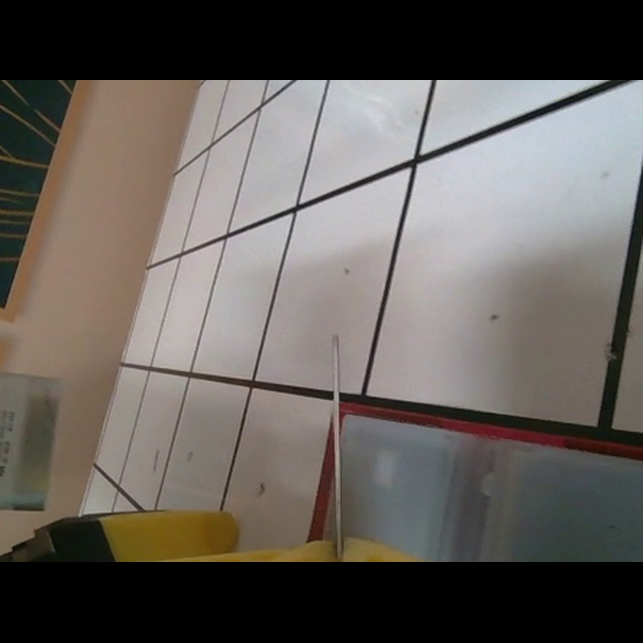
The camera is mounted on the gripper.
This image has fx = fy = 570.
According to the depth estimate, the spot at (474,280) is 18.9 centimeters from the camera.
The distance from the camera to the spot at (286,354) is 28.3 centimeters.
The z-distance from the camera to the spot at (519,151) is 19.0 centimeters.
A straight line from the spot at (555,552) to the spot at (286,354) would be 17.1 centimeters long.
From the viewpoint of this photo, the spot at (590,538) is 12.8 centimeters away.
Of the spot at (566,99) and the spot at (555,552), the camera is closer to the spot at (555,552).
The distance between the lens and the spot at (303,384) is 26.0 centimeters.
